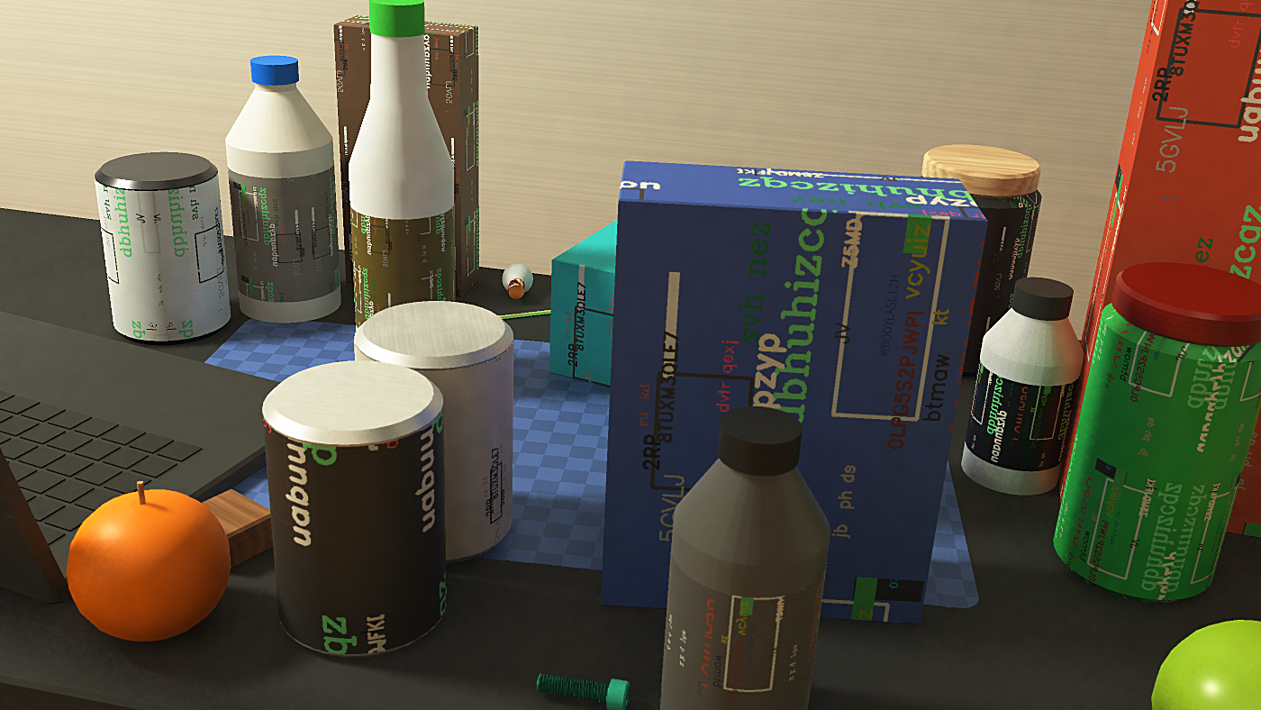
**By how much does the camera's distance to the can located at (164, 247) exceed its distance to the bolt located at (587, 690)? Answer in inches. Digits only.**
10.8

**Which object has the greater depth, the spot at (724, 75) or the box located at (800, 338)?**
spot at (724, 75)

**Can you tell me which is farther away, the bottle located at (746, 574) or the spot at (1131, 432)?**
spot at (1131, 432)

